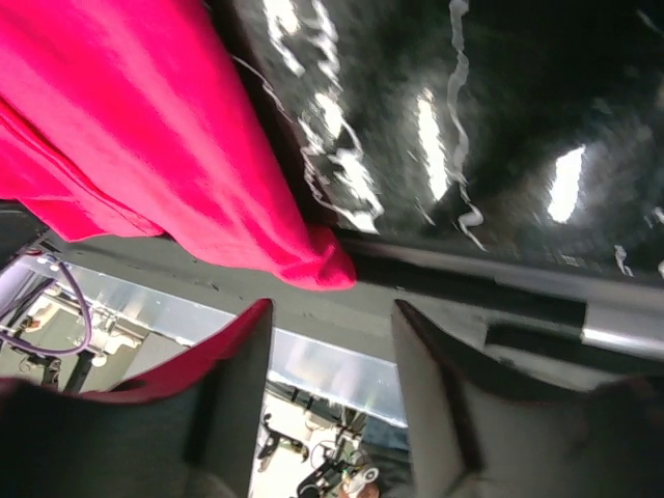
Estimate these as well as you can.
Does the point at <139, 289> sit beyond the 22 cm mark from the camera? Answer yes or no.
yes
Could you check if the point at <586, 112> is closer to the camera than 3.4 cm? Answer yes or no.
no
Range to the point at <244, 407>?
10.0 cm
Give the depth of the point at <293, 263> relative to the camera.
15.3 cm
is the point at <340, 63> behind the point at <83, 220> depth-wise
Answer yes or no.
no
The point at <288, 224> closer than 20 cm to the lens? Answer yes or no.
yes
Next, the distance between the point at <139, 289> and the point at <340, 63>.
40.9 cm
